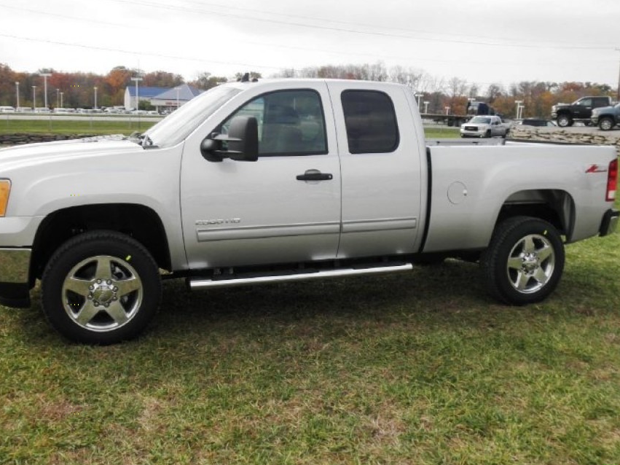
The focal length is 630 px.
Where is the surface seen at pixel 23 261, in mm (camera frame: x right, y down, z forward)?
(-1884, 189, 4102)

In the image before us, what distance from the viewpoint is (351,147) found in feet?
15.7

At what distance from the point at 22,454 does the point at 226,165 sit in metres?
2.22

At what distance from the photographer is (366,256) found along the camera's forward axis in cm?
503

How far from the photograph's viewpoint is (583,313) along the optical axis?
5385 mm

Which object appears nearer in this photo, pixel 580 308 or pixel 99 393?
pixel 99 393

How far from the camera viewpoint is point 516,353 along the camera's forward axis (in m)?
4.42

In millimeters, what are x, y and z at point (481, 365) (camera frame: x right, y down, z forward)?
(1138, 880, 4202)

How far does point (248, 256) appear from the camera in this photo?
15.2 feet

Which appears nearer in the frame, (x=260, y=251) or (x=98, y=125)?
(x=260, y=251)

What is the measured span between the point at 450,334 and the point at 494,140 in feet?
7.76

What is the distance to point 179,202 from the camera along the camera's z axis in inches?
171

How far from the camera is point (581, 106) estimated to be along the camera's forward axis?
40.3 metres

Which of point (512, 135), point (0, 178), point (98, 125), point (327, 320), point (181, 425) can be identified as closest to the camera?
point (181, 425)

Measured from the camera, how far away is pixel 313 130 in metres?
4.72

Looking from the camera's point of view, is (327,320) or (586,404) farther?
(327,320)

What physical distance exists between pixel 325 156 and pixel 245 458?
7.78ft

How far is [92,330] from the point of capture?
168 inches

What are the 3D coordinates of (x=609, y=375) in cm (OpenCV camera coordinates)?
(194, 93, 412)

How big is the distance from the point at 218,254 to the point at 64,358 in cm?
124

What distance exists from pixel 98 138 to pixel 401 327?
2.99 meters

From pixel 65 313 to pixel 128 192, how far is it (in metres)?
0.91

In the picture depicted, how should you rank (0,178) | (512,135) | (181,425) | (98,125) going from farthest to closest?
1. (98,125)
2. (512,135)
3. (0,178)
4. (181,425)
